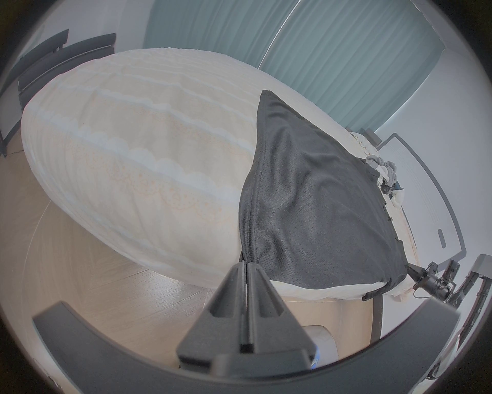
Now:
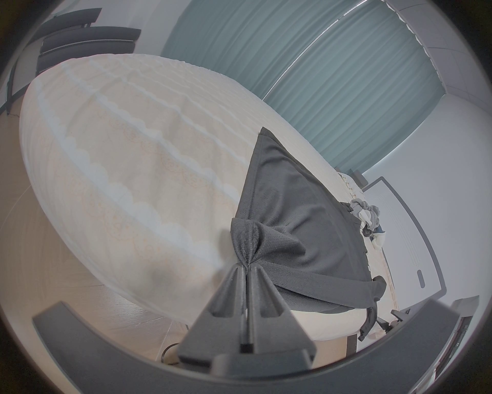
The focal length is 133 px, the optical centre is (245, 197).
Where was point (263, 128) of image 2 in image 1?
[264, 91]
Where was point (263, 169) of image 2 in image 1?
[270, 124]
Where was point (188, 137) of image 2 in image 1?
[194, 105]
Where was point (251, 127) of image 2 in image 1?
[253, 92]
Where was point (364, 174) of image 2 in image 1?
[376, 132]
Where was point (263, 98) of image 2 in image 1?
[258, 67]
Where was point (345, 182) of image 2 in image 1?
[358, 141]
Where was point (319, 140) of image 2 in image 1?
[325, 101]
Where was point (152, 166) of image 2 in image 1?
[168, 130]
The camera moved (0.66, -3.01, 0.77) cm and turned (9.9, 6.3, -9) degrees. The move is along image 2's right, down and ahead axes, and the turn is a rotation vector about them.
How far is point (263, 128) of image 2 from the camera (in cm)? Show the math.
Same point in image 1: (264, 91)
Lens distortion: too large to triangulate
Depth by eye: about 34.5 cm
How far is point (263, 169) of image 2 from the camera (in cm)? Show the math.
Same point in image 1: (270, 124)
Lens distortion: too large to triangulate
Depth by eye: about 22.4 cm
